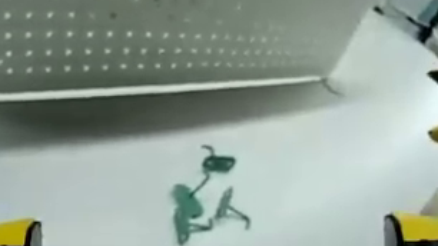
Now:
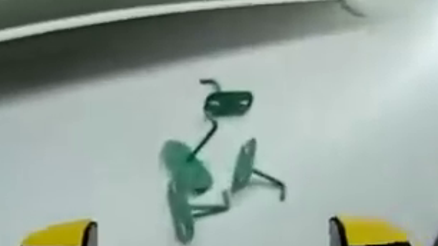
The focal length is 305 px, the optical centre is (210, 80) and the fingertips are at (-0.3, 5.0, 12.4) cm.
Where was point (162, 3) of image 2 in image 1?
[181, 83]
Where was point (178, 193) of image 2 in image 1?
[181, 216]
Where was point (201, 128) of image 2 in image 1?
[198, 177]
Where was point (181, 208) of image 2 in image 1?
[182, 224]
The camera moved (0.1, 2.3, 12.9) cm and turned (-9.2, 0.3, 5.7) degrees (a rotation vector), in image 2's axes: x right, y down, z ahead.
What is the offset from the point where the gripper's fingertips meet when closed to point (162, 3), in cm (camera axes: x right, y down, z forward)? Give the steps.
In image 1: (181, 83)
Lens distortion: too large to triangulate
Depth by eye ≈ 34.3 cm
Right of the camera ≈ -5.6 cm
Down from the camera ≈ -8.9 cm
Offset = (right, down, depth) - fingertips = (-5.6, -8.9, 34.3) - (-0.3, 5.0, 12.4) = (-5.3, -13.9, 21.9) cm
Would the fingertips close on that exact spot? no
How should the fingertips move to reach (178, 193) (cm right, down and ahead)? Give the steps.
In image 1: (181, 216)
Lens distortion: too large to triangulate
Depth by eye ≈ 19.5 cm
Right of the camera ≈ -2.2 cm
Down from the camera ≈ 7.7 cm
Offset = (right, down, depth) - fingertips = (-2.2, 7.7, 19.5) - (-0.3, 5.0, 12.4) = (-1.9, 2.7, 7.1) cm
Would the fingertips close on that exact spot? no
